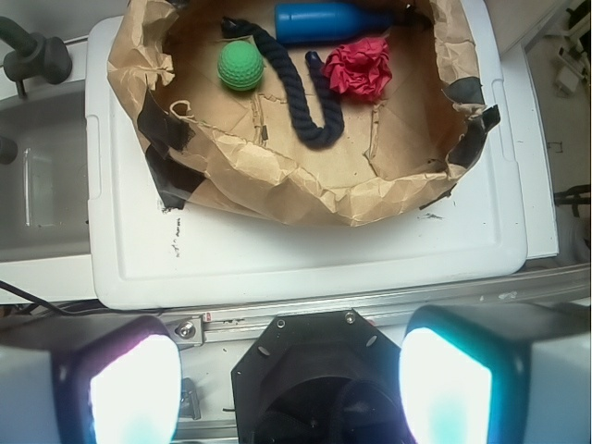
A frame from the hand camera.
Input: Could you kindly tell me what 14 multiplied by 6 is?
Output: It is 84.
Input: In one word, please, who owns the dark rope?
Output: Unknown
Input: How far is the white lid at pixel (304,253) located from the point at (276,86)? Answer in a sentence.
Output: That's roughly 15.6 cm.
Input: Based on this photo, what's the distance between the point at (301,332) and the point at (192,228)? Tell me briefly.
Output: Close to 13.2 cm.
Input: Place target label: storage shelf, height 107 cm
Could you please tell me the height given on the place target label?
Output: 107 cm
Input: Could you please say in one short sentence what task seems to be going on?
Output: A robot gripper seems to be about to pick items out of a paper bag.
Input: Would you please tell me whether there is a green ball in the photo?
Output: Yes, there is.
